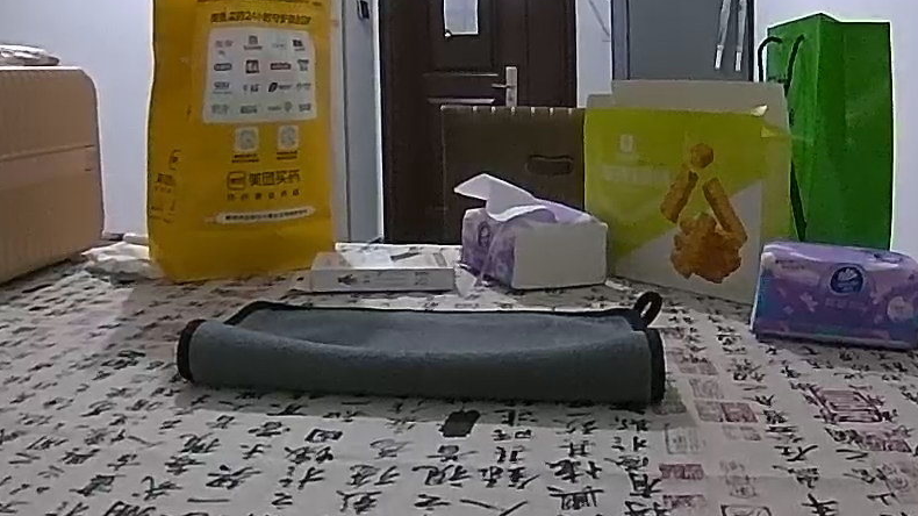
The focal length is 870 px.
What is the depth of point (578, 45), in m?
4.84
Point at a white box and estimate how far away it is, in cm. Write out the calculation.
Position in the image: (353, 270)
Opposite edges: (312, 268), (456, 268)
Apparent span = 456 - 312 = 144 px
True span ≈ 13.2 cm
Distance = focal length · true span / apparent span = 870 · 13.2 / 144 = 79.8 cm
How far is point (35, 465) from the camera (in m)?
0.41
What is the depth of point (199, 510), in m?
0.37
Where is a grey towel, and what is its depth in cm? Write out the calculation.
Position in the image: (282, 348)
Opposite edges: (178, 358), (661, 348)
Apparent span = √((661 - 178)² + (358 - 348)²) = 483 px
True span ≈ 28.8 cm
Distance = focal length · true span / apparent span = 870 · 28.8 / 483 = 51.9 cm
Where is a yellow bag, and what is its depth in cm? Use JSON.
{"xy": [243, 44], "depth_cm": 78.5}
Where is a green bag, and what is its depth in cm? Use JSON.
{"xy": [831, 65], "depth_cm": 68.3}
